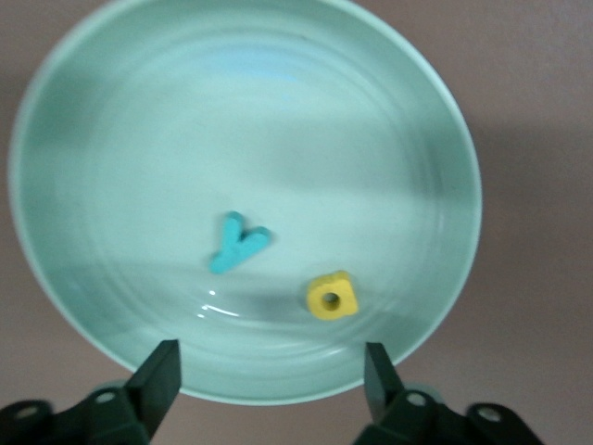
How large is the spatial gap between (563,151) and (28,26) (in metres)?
0.239

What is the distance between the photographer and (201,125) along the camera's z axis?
0.155m

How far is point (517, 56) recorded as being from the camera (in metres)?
0.148

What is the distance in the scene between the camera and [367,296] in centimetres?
18.9

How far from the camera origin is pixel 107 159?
0.158 meters

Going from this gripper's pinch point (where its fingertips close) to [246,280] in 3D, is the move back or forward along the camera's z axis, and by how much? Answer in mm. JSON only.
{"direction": "forward", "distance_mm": 26}

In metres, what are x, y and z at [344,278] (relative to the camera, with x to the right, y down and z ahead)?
(0.023, 0.028, 0.183)

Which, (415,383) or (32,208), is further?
(415,383)

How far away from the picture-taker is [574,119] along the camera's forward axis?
0.517 ft

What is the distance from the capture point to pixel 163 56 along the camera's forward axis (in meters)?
0.138

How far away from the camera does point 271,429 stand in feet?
0.798

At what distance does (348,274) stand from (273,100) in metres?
0.093

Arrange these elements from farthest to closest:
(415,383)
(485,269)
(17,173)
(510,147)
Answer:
(415,383) > (485,269) > (510,147) > (17,173)

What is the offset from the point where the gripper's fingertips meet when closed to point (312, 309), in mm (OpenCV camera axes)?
(18, -15, 26)

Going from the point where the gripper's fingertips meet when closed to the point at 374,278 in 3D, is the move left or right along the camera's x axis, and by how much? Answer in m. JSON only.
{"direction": "right", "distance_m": 0.050}

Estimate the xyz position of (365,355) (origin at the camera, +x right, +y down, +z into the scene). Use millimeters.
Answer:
(27, 53, 144)

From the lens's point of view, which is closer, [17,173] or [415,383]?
[17,173]

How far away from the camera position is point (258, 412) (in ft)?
0.776

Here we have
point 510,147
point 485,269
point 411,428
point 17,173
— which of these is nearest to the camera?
point 411,428

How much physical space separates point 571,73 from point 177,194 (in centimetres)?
18.0

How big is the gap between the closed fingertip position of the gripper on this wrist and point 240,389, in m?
0.056

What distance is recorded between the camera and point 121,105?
147 millimetres

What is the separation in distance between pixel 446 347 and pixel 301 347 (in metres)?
0.086

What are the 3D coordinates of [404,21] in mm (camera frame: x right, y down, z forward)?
(43, -82, 144)

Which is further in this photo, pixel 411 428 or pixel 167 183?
pixel 167 183

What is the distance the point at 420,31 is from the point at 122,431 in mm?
170

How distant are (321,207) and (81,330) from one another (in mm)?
132
